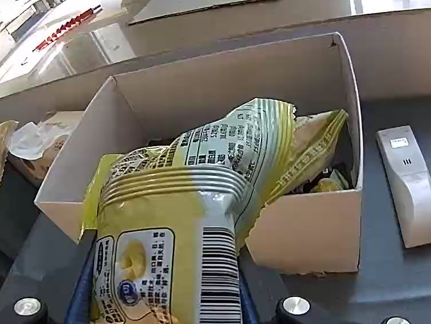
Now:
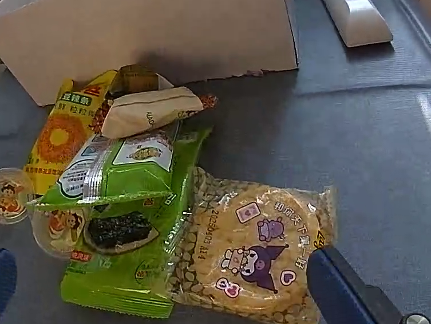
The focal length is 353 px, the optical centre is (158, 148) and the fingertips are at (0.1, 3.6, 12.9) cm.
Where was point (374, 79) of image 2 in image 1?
[424, 287]
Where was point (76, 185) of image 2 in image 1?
out of view
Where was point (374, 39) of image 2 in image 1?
out of view
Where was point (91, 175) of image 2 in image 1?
out of view
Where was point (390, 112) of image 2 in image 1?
out of view
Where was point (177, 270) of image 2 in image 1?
out of view
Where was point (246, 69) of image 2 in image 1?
[310, 269]
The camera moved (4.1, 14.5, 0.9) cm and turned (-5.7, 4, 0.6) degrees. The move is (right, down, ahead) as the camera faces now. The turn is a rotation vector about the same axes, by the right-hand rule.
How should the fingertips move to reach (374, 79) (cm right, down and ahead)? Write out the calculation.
In image 1: (424, 287)
Lens distortion: too large to triangulate
Depth ≈ 23.5 cm
Right of the camera ≈ 16.9 cm
Down from the camera ≈ -5.4 cm
From the fingertips = (right, down, depth) − fingertips = (16.9, -5.4, 23.5) − (0.1, 3.6, 12.9) = (16.8, -9.0, 10.6) cm
Between the fingers? no
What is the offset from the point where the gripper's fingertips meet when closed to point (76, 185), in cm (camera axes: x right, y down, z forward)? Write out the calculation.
In image 1: out of view, so can't triangulate
Depth ≈ 19.3 cm
Right of the camera = (x − centre x) × depth ÷ focal length = (76 − 158) × 19.3 ÷ 353 = -4.5 cm
Down from the camera = (y − centre y) × depth ÷ focal length = (185 − 148) × 19.3 ÷ 353 = 2.0 cm
From the fingertips = (right, down, depth) − fingertips = (-4.5, 2.0, 19.3) − (0.1, 3.6, 12.9) = (-4.6, -1.6, 6.4) cm
Between the fingers? no
